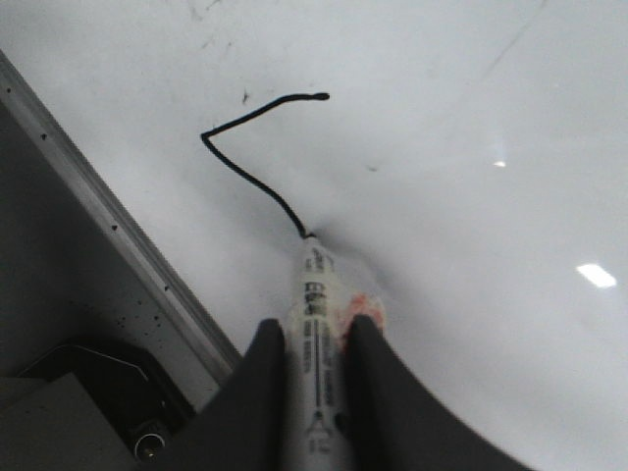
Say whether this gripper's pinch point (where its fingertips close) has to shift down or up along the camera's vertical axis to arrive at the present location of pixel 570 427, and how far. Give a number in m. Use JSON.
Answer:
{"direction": "down", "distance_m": 0.040}

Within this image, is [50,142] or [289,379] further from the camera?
[50,142]

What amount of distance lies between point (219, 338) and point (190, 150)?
9.0cm

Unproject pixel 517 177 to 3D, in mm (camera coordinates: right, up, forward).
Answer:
(66, 16, 160)

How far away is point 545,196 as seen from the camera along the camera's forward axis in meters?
0.158

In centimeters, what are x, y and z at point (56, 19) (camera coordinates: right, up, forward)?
(-12.4, 9.8, 23.0)

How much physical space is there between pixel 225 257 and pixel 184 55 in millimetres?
89

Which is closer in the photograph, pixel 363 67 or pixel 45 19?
pixel 363 67

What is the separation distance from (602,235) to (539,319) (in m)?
0.035

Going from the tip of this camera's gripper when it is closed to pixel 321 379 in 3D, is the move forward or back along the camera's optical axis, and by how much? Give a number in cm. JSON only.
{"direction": "back", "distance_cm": 2.8}

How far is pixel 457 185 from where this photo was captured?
16.9cm

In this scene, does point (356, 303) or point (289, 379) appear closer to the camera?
point (289, 379)

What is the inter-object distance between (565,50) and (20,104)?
0.839 feet

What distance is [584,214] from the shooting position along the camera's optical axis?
15.4 centimetres

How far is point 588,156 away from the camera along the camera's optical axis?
0.150 meters

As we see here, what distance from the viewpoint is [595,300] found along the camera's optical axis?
159 millimetres

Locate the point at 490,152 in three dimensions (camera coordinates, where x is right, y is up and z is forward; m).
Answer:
(0.058, 0.024, 0.162)

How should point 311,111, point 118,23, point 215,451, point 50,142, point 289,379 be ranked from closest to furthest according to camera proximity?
point 215,451 < point 289,379 < point 311,111 < point 118,23 < point 50,142

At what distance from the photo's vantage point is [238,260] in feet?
0.718

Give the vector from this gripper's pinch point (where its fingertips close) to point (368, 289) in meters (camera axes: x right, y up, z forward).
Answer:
(0.020, 0.006, 0.077)

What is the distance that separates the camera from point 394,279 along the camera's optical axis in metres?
0.188

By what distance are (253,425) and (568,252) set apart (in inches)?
5.04

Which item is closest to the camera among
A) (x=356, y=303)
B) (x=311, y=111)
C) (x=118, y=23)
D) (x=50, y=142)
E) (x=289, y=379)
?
(x=289, y=379)

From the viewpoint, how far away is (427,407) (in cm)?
7.7

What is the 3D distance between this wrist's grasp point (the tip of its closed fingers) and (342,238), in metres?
0.081

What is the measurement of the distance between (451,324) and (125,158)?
168 mm

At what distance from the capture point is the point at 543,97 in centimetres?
15.1
